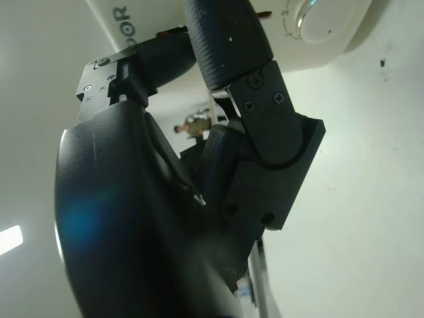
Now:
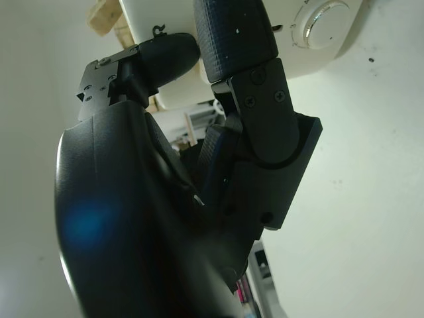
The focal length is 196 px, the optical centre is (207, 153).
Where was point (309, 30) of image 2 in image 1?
[300, 19]
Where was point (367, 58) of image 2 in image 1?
[378, 59]
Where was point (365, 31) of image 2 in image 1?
[381, 24]
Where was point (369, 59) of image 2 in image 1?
[380, 60]
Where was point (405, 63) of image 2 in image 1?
[418, 72]
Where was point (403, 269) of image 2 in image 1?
[375, 291]
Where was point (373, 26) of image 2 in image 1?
[391, 20]
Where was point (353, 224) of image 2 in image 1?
[337, 233]
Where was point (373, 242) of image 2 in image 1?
[352, 255]
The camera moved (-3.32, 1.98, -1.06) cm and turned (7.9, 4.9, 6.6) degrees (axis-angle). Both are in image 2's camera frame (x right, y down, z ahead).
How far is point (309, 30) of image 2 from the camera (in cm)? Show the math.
In image 1: (300, 19)
Lens distortion: small
With the camera's turn undone = (300, 19) rotated by (-7.9, -4.9, -6.6) degrees = (261, 51)
Shift in x = 261 - 309 = -48 px
Pixels from centre = 261 - 207 = 54 px
Depth = (focal length * move right - pixels from centre * move ahead) / shift = (196 * (-3.32) - 54 * (-1.06)) / (-48) = (-650.72 - (-57.24)) / (-48) = -593.48 / (-48) = 12.4 cm
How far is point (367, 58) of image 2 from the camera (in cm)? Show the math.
In image 1: (378, 59)
Lens distortion: small
With the camera's turn undone = (378, 59) rotated by (-7.9, -4.9, -6.6) degrees = (333, 79)
Shift in x = 333 - 367 = -34 px
Pixels from centre = 333 - 207 = 126 px
Depth = (focal length * move right - pixels from centre * move ahead) / shift = (196 * (-3.32) - 126 * (-1.06)) / (-34) = (-650.72 - (-133.56)) / (-34) = -517.16 / (-34) = 15.2 cm
